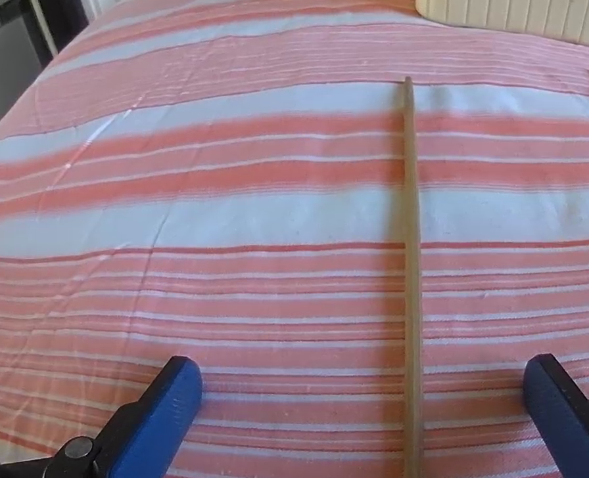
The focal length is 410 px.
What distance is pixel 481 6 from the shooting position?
0.227 meters

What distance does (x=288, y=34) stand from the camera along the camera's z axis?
0.253 m

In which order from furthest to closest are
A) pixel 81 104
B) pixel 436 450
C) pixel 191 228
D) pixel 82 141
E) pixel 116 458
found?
pixel 81 104
pixel 82 141
pixel 191 228
pixel 436 450
pixel 116 458

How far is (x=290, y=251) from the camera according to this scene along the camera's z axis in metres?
0.140

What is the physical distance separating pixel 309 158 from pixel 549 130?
117 millimetres

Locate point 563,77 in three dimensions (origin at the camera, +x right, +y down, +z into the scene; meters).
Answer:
(0.156, -0.100, 0.190)

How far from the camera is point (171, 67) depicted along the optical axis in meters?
0.251

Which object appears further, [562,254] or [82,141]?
[82,141]

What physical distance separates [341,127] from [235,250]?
0.077 metres

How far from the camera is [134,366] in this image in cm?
12.1

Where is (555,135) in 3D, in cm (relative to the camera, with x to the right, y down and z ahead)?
(12.1, -5.1, 15.9)

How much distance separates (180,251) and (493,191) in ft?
0.399

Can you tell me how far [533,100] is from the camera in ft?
0.582

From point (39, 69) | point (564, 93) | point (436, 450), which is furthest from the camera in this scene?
point (39, 69)

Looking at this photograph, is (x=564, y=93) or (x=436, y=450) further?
(x=564, y=93)

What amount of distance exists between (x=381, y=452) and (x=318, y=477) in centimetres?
1.8

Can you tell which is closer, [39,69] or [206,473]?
[206,473]

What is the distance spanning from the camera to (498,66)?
201 mm

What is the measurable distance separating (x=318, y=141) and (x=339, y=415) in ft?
0.383

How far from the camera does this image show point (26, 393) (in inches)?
4.68

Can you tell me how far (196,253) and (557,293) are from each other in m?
0.127

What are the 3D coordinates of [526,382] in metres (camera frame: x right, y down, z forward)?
(0.063, 0.040, 0.094)

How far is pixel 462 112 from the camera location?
17.7cm
